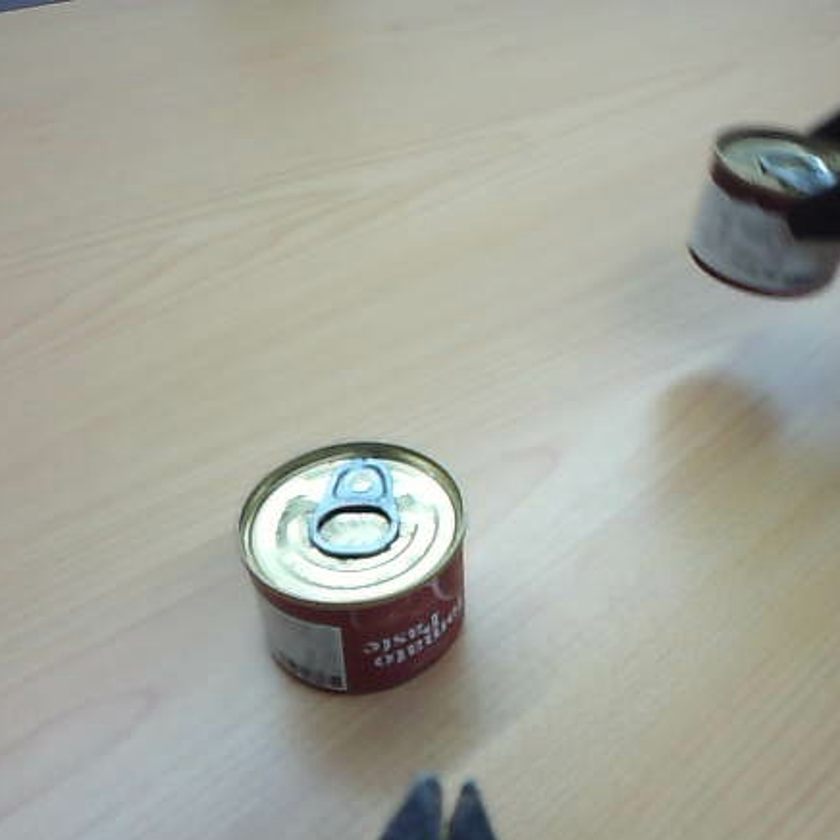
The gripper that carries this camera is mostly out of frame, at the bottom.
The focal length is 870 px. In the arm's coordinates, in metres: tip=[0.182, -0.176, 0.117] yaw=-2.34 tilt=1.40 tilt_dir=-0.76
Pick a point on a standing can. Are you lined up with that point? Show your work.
Standing can: at (359, 567)
Spot straight below the gripper: below the image
Error right in the image ≈ -0.033 m
Error up in the image ≈ 0.093 m
Image right, in the arm's axes = (cos(yaw), sin(yaw)) = (cos(-2.34), sin(-2.34)) = (-0.696, -0.718)
Image up, in the arm's axes = (-sin(yaw), cos(yaw)) = (0.718, -0.696)
Move = error right × image right + error up × image up = -0.033 × (-0.696, -0.718) + 0.093 × (0.718, -0.696) = (0.090, -0.041) m
Target = tip + move = (0.182, -0.176) + (0.090, -0.041) = (0.272, -0.217) m
Distance to move = √(0.090² + (-0.041)²) = 0.099 m
Lined up (within 0.02 m)? 0.099 ≥ 0.02, so no
